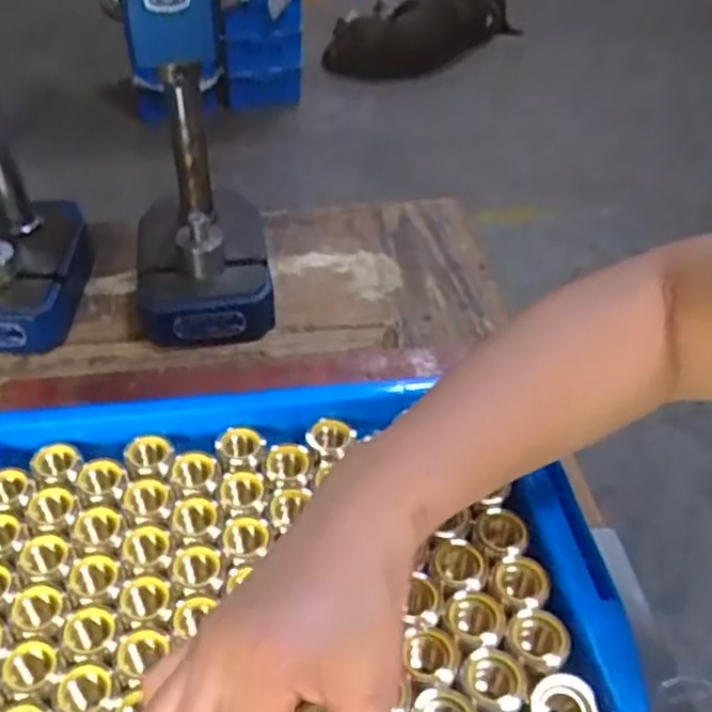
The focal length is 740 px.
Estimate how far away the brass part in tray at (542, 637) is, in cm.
37.7
